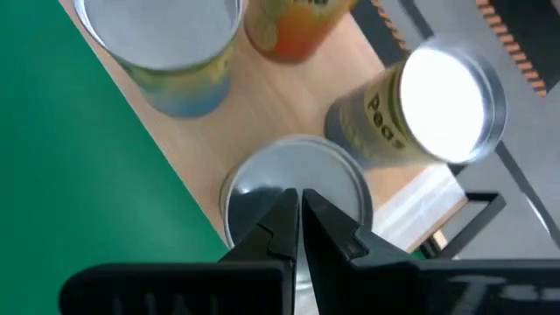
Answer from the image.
What depth would a depth sensor at the camera report for point (519, 237) in m? Round it. -> 1.34 metres
What depth would a depth sensor at the camera report for point (423, 230) in m? Round it. -> 0.24 metres
What depth would a depth sensor at the camera report for point (464, 20) in m? Round it. -> 1.35 metres
What depth would a depth sensor at the camera report for point (449, 220) in m? Round it. -> 0.25 metres
What depth would a depth sensor at the camera report for point (253, 87) in m? Round it. -> 0.23 metres
What depth would a depth sensor at the camera report for point (367, 174) in m? Round it. -> 0.24 metres
What's the spatial distance between point (449, 220) and point (519, 237) in m? Round it. -> 1.51 metres
More than 0.5 metres between the camera and point (383, 222)? True or false? -> false
